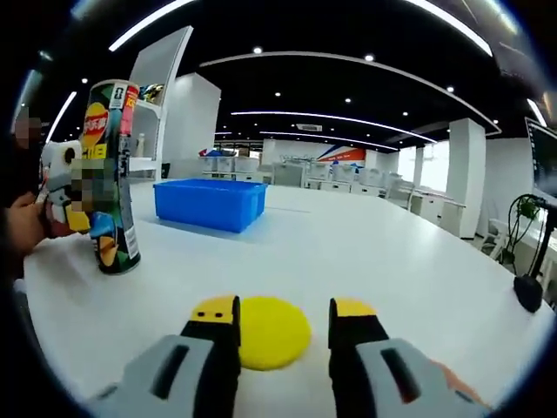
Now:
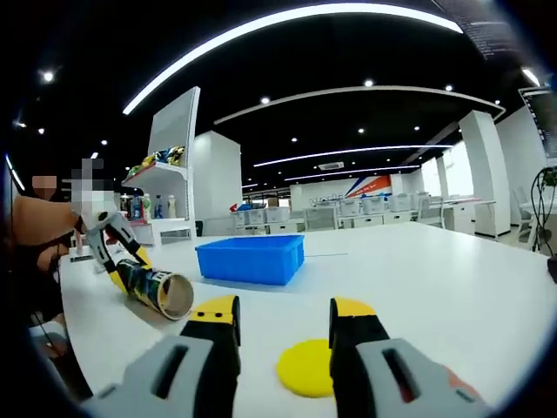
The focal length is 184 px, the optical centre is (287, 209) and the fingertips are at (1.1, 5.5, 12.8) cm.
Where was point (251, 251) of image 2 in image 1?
[211, 194]
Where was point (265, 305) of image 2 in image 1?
[218, 253]
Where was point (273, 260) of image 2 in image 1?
[232, 207]
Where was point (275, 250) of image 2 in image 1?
[235, 194]
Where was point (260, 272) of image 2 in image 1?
[217, 217]
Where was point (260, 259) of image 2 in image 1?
[219, 205]
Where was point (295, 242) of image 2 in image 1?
[257, 189]
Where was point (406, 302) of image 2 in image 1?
[369, 275]
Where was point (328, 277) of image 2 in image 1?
[287, 232]
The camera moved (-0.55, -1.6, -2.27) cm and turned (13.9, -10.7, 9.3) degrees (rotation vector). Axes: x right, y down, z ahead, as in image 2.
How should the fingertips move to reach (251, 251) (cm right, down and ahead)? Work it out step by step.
In image 1: (211, 194)
Lens distortion: small
Corrected for the turn = (211, 194) rotated by (-13.9, 10.7, -9.3) degrees = (250, 248)
Parallax in y = 248 - 251 = -3 px, too small to triangulate
Depth ~ 33.9 cm
Right of the camera ~ -6.8 cm
Down from the camera ~ 8.0 cm
From the fingertips = (right, down, depth) - fingertips = (-6.8, 8.0, 33.9) - (1.1, 5.5, 12.8) = (-7.9, 2.5, 21.1) cm
Is that point where the fingertips would close? no
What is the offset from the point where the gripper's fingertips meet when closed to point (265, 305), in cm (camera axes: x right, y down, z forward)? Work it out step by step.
In image 1: (218, 253)
Lens distortion: small
Corrected for the turn = (218, 253) rotated by (-13.9, 10.7, -9.3) degrees = (262, 309)
Parallax in y = 309 - 305 = 4 px, too small to triangulate
Depth ~ 24.9 cm
Right of the camera ~ -3.3 cm
Down from the camera ~ 14.4 cm
From the fingertips = (right, down, depth) - fingertips = (-3.3, 14.4, 24.9) - (1.1, 5.5, 12.8) = (-4.4, 8.9, 12.1) cm
Is that point where the fingertips would close? no
